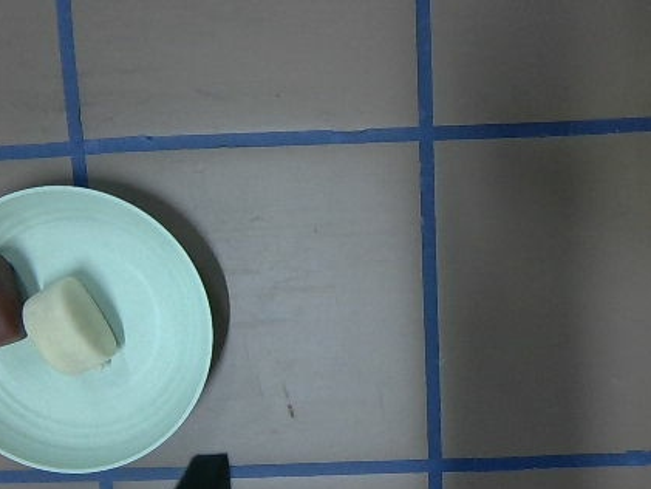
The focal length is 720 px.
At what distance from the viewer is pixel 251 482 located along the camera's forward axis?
537 mm

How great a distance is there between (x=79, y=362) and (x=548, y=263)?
0.32 meters

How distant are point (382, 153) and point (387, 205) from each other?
35mm

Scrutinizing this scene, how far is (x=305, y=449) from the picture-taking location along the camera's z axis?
0.53 meters

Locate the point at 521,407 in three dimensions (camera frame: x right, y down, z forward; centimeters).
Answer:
(14.0, 11.7, 50.6)

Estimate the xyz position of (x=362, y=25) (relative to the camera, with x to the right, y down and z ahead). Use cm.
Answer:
(2.5, -14.7, 47.5)

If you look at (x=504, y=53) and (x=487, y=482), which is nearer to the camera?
(x=504, y=53)

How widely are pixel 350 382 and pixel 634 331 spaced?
0.669 feet

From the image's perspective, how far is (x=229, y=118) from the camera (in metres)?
0.49

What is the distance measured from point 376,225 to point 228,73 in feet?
0.47

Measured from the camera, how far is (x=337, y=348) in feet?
1.69

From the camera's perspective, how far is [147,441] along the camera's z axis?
513 millimetres

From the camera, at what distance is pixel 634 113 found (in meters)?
0.46

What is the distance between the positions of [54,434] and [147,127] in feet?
0.75

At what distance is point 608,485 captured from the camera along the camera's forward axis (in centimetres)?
50.8

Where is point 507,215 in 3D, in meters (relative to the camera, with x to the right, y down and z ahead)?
(0.126, -0.020, 0.485)

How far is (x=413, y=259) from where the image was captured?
1.631 ft

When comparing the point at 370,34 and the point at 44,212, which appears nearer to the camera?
the point at 370,34

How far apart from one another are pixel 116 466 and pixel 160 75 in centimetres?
27.0

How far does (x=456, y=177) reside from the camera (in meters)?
0.48

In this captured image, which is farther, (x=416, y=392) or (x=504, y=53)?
(x=416, y=392)
